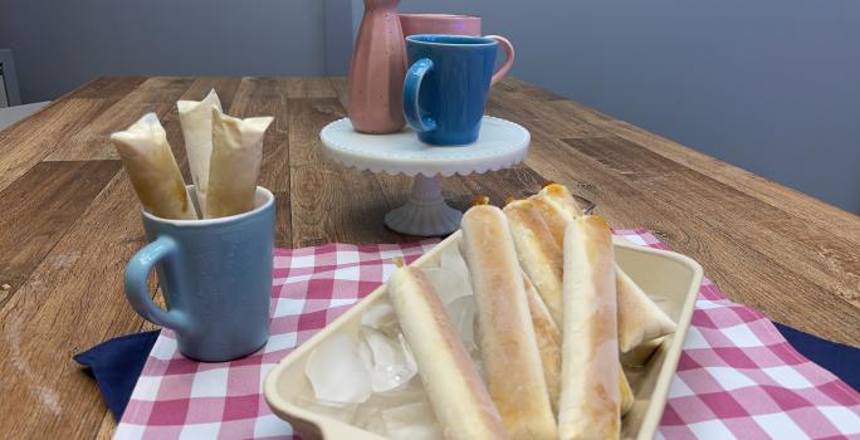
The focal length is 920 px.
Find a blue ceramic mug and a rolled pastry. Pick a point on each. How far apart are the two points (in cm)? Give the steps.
Blue ceramic mug: at (209, 279), depth ≈ 65.6 cm
Rolled pastry: at (628, 291), depth ≈ 62.3 cm
Offset across the image ≈ 29.2 cm
Depth offset = 65.6 - 62.3 = 3.3 cm
Total distance = √(offset across the image² + depth offset²) = √(29.2² + 3.3²) = 29.4 cm
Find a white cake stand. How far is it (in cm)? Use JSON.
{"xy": [425, 166], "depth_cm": 87.3}
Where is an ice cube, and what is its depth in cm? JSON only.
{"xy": [341, 370], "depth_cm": 58.5}
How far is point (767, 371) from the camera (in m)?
0.697
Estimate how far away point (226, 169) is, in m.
0.652
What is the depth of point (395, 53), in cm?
96.9
